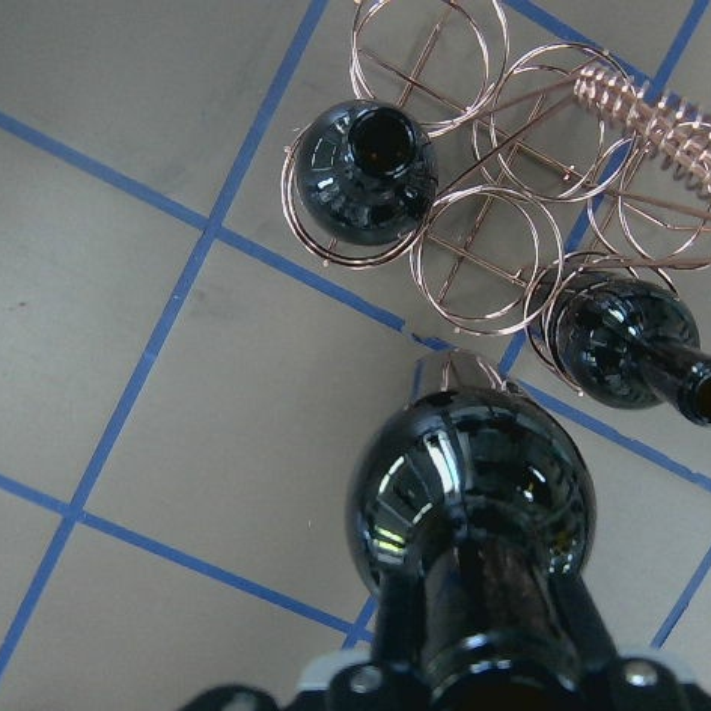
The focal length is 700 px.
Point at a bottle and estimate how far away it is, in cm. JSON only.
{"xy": [363, 157], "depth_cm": 25.2}
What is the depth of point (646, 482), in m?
0.569
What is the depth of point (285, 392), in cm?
52.4
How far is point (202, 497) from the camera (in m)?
0.533
